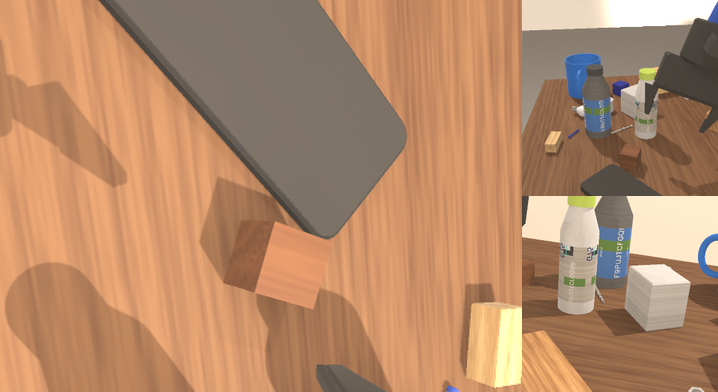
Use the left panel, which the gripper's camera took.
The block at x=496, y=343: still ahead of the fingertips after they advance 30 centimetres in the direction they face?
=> no
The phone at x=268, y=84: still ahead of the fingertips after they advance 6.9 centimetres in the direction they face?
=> yes
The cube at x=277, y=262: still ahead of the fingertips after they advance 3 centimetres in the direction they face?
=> yes
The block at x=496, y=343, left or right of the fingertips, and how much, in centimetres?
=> It's 17.4 centimetres to the right.
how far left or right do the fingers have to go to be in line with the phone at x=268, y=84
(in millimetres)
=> 45 millimetres to the right, approximately.
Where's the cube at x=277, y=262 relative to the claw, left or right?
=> Right, no doubt.
